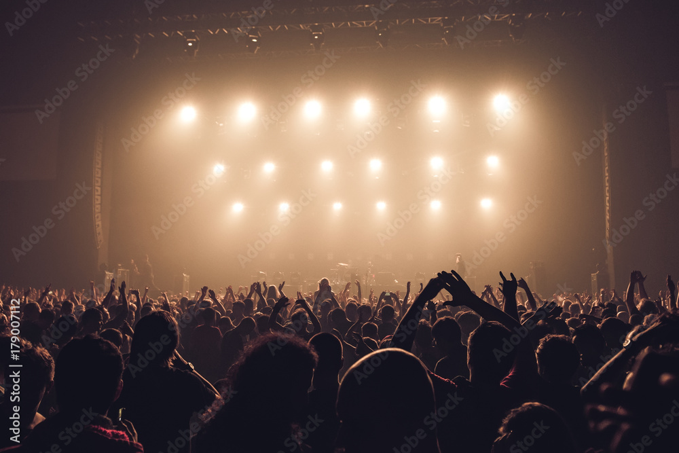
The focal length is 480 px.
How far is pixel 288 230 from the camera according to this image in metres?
25.7

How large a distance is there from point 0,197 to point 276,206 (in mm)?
11959

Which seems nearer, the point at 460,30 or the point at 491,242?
the point at 460,30

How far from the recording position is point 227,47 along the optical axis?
59.6ft

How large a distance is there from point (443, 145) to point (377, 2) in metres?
8.33

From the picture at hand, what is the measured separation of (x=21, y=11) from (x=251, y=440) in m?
18.7

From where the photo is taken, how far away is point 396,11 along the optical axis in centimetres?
1540

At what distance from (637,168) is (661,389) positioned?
17.1m

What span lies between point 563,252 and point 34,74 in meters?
21.5

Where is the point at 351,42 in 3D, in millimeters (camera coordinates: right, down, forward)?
(419, -6485, 16953)

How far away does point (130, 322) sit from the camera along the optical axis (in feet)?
21.3

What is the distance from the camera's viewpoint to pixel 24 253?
1822 cm

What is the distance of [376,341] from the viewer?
4195 mm

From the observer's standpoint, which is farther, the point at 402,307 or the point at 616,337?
the point at 402,307

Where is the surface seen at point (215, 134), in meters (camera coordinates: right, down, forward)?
(-5.60, -4.14, 21.73)

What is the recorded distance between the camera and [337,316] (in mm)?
5414

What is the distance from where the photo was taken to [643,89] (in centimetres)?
1573

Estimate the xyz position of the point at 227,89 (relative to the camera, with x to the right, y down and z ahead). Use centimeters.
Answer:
(-465, -568, 2003)

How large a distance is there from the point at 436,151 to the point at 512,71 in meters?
5.01

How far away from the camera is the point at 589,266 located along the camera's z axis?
1864 centimetres

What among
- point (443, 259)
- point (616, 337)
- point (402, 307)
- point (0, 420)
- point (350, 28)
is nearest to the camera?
point (0, 420)

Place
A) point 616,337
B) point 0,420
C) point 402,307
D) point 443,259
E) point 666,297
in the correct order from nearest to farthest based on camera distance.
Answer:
point 0,420 < point 616,337 < point 402,307 < point 666,297 < point 443,259
